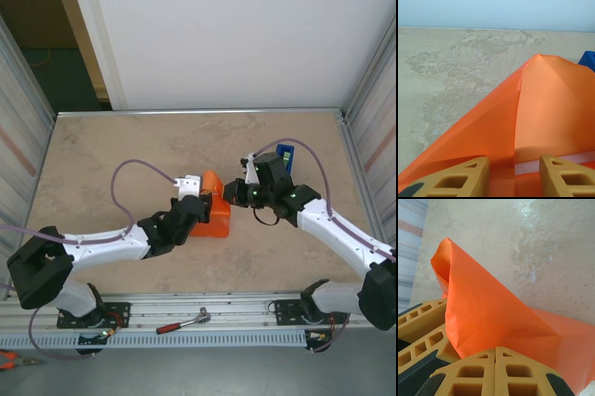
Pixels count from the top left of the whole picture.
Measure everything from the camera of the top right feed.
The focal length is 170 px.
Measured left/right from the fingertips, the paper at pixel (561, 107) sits 27 millimeters right.
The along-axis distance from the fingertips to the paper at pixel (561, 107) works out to 16 millimeters.
